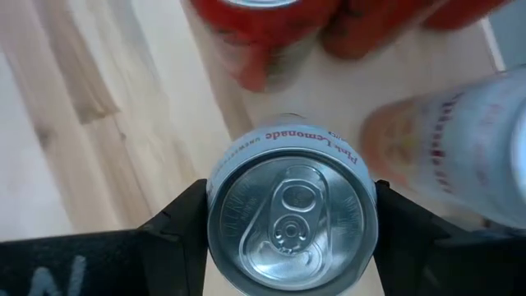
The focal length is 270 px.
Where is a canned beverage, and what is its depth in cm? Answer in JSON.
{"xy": [292, 221], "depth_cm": 8.1}
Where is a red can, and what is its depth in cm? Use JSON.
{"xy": [445, 19], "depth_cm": 19.7}
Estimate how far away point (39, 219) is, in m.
0.256
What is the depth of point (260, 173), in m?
0.081
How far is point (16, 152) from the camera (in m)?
0.253
